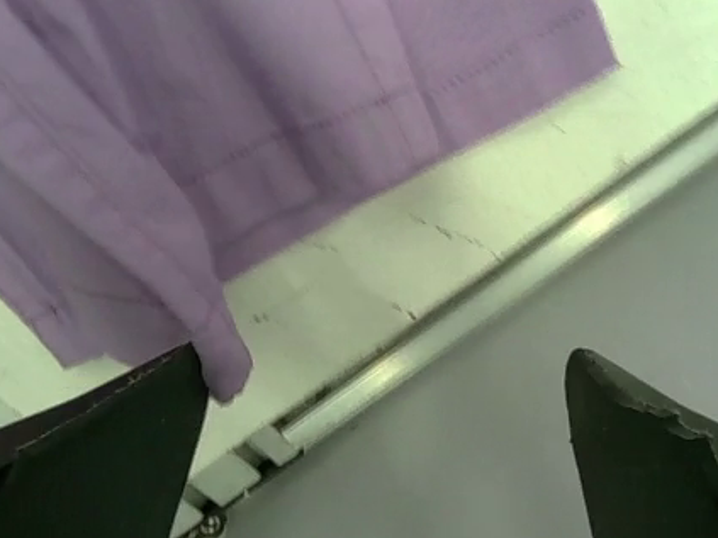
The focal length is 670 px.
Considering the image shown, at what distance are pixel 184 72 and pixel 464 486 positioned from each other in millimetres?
155

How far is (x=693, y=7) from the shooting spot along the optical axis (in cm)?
18.2

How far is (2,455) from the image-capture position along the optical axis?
0.281 feet

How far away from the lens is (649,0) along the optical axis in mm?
180

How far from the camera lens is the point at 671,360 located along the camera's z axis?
0.685 feet

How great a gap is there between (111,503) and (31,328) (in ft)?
0.387

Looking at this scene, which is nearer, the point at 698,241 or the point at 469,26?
the point at 469,26

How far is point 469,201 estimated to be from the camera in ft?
0.658

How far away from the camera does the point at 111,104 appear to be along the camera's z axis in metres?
0.177

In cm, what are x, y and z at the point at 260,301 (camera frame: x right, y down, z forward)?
(-3.0, 1.0, 20.9)

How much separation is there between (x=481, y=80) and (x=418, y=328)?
0.314 ft

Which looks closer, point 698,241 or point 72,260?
point 72,260

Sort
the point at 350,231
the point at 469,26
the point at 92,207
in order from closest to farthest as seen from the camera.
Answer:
the point at 92,207 < the point at 469,26 < the point at 350,231

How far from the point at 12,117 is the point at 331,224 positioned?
85 mm

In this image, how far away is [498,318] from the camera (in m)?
0.252

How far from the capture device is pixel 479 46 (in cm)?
18.0

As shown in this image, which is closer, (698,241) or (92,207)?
(92,207)

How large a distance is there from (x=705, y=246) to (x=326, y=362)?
0.443 feet

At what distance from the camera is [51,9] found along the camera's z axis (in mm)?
166

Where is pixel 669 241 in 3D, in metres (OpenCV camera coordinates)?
(0.109, -0.010, 0.226)

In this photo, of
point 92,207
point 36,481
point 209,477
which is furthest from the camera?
point 209,477

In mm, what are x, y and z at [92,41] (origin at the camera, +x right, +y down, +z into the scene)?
(-66, -56, 171)

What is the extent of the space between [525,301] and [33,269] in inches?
6.46
